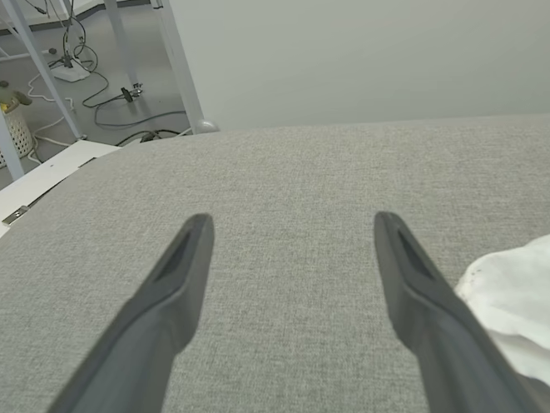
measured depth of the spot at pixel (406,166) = 28 cm
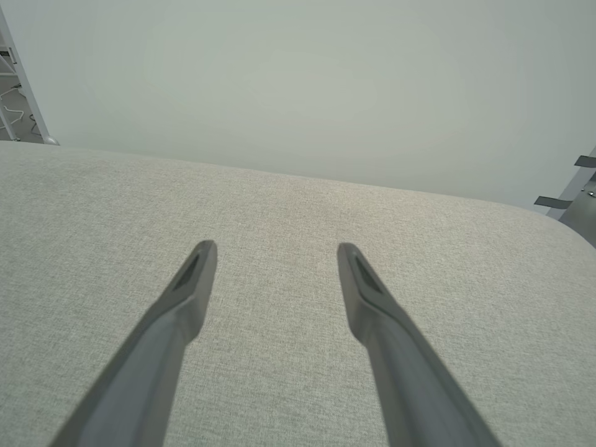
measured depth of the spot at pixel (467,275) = 32 cm
